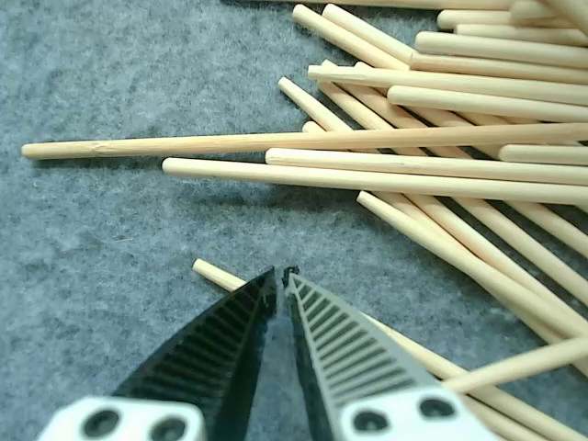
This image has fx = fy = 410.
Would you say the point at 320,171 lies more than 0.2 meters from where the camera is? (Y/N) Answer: N.
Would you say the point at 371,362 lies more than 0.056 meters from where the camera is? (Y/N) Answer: Y.
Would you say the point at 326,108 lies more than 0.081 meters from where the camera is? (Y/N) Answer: Y.
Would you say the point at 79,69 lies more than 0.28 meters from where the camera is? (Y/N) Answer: N.
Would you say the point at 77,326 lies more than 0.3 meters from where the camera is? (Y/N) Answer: N.
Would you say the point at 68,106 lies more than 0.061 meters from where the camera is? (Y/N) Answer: Y.
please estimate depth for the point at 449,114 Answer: 0.129 meters.
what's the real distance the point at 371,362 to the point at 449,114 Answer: 0.084 meters.
